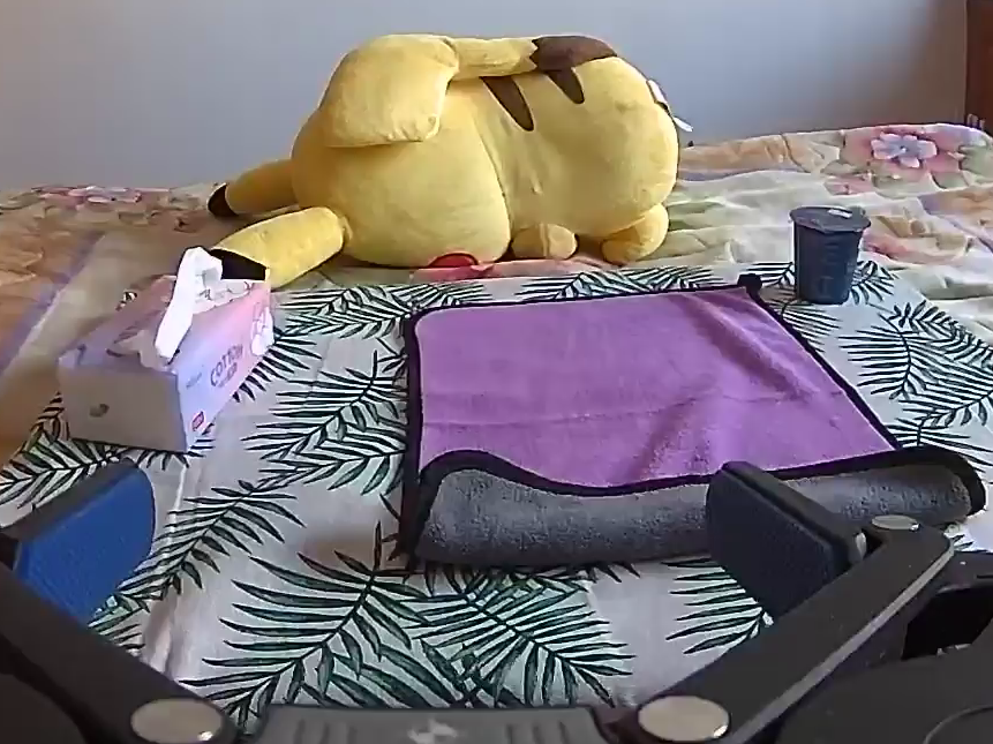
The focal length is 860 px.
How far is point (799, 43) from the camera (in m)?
1.771
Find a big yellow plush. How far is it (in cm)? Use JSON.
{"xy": [437, 145], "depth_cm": 78.9}
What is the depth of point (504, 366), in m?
0.566
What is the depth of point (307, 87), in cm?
180.2
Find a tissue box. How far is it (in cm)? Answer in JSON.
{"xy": [123, 400], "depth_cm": 47.9}
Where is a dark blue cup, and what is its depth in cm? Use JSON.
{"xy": [828, 234], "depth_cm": 62.6}
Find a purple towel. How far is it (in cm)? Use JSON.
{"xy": [623, 390], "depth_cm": 52.4}
